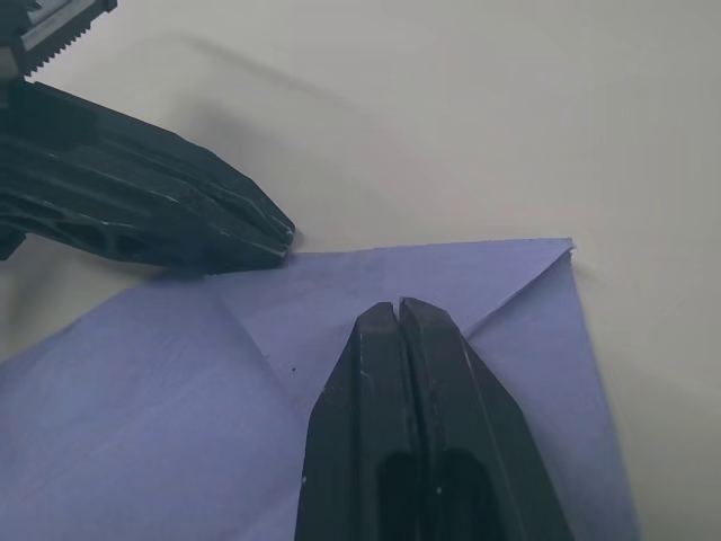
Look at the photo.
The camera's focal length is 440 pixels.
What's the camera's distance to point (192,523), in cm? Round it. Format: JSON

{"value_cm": 8}

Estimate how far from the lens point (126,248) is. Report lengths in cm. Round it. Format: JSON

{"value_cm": 10}

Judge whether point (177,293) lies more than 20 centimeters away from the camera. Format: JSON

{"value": false}

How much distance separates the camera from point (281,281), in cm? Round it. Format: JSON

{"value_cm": 11}

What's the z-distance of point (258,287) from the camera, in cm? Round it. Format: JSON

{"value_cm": 11}

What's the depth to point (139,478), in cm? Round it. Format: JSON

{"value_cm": 9}

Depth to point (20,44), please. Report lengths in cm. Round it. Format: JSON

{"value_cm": 10}

